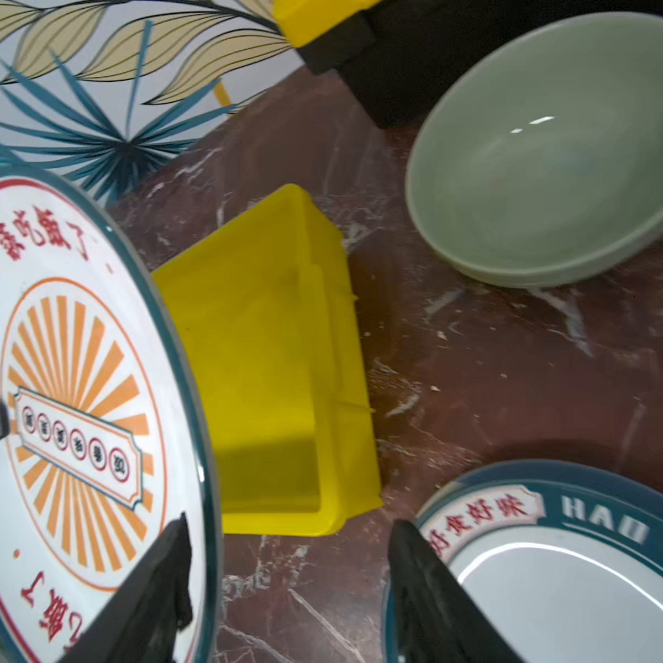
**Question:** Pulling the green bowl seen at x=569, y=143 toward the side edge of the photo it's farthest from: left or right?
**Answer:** left

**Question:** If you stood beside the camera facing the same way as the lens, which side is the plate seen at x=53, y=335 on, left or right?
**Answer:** left

